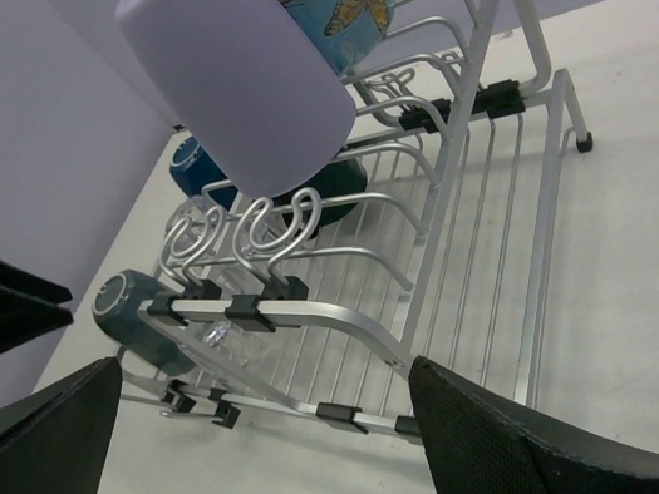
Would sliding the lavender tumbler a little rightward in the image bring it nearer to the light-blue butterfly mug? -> Yes.
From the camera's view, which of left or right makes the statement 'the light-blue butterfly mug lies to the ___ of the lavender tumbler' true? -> Right.
